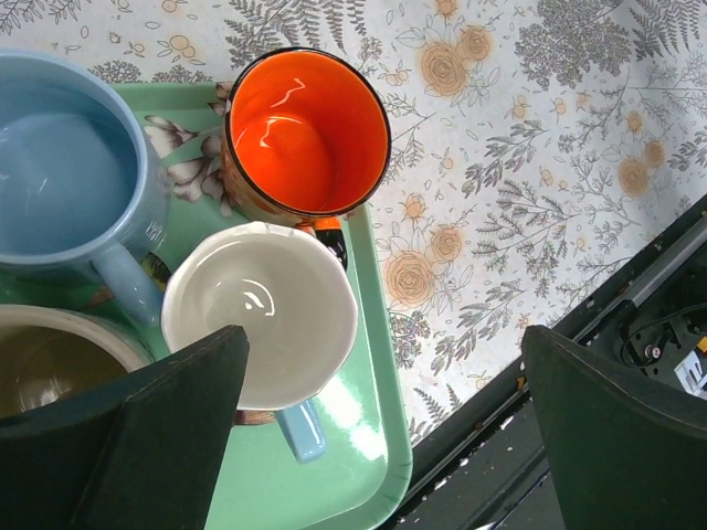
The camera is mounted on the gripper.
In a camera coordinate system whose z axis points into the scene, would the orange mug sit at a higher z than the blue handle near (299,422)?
yes

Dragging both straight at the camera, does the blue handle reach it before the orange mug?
yes

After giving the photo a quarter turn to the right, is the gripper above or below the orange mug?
below

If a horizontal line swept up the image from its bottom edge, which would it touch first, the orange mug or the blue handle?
the blue handle

